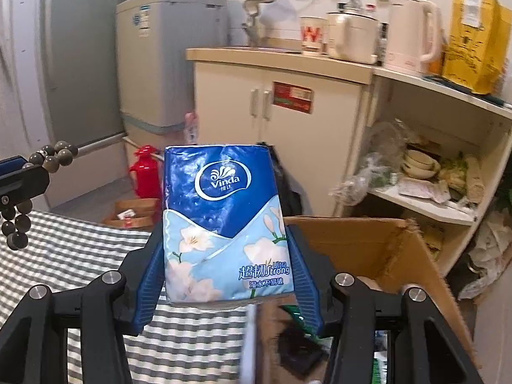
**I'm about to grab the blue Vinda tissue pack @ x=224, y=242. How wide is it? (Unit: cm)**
About 4.9 cm across.

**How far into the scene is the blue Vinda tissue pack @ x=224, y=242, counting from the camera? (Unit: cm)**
Depth: 9.8 cm.

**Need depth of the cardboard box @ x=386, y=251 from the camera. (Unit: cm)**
It's roughly 35.2 cm from the lens.

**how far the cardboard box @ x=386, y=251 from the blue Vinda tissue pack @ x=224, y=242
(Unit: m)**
Best guess: 0.382 m.

